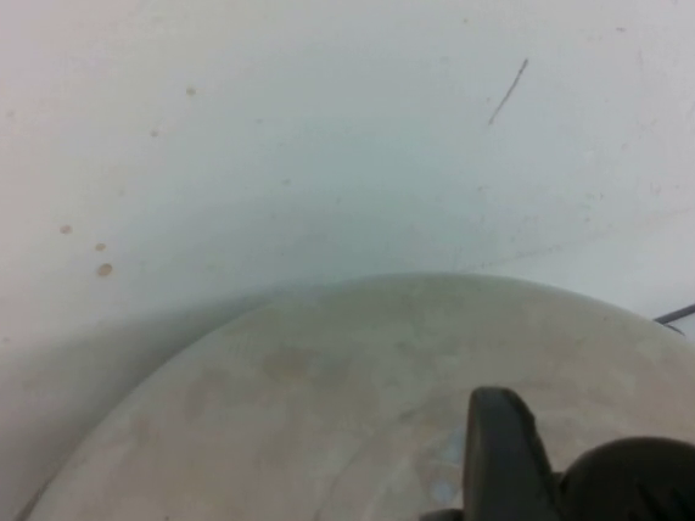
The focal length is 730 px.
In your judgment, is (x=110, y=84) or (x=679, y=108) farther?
(x=679, y=108)

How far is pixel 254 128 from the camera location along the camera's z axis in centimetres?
20.8

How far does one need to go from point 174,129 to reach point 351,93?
0.175ft

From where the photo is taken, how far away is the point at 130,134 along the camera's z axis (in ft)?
0.629

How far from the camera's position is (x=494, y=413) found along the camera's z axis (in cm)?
10.2

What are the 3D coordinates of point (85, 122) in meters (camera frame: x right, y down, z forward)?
(-0.065, -0.035, 0.184)

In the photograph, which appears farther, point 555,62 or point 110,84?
point 555,62

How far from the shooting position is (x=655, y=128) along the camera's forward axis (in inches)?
11.82

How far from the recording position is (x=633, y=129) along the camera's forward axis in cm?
29.4

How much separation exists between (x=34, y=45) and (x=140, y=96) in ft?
0.091

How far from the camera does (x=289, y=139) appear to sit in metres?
0.217

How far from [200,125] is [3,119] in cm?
4.9

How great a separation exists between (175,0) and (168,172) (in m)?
0.048

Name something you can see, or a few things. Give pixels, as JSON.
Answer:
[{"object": "dome", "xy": [319, 387]}]

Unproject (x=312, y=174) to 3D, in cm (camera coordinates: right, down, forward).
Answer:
(-1.1, -2.7, 22.9)

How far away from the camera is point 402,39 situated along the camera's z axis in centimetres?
21.4

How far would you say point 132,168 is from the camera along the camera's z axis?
7.80 inches
